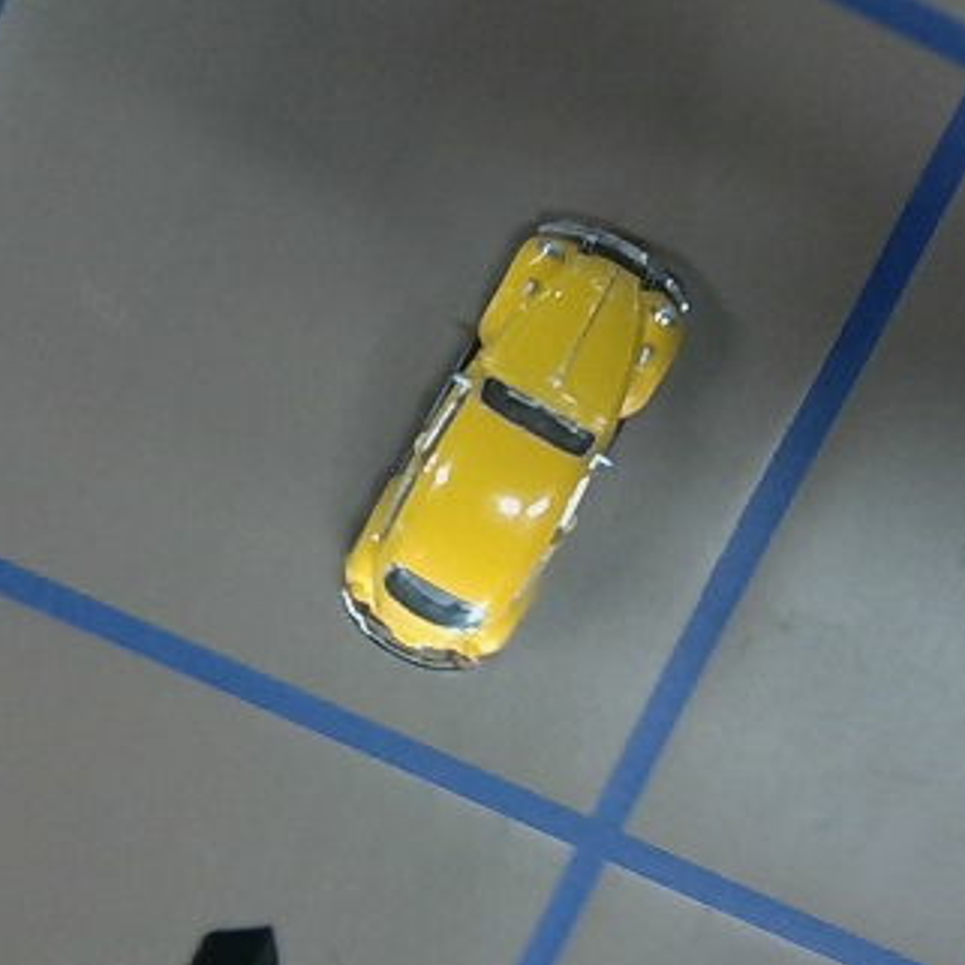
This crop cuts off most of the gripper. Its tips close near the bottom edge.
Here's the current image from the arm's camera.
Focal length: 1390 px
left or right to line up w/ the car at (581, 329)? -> left
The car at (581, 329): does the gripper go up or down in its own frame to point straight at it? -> up
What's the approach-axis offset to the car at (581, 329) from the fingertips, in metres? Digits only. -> 0.191
